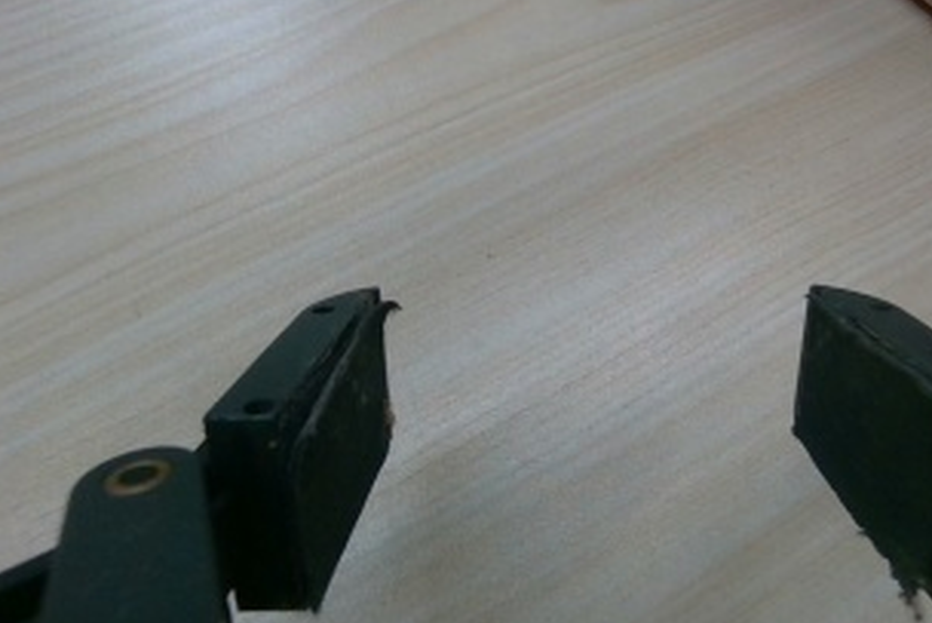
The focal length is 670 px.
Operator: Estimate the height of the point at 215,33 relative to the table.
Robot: 0 mm
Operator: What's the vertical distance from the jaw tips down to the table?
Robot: 23 mm
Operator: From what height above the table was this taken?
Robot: 127 mm
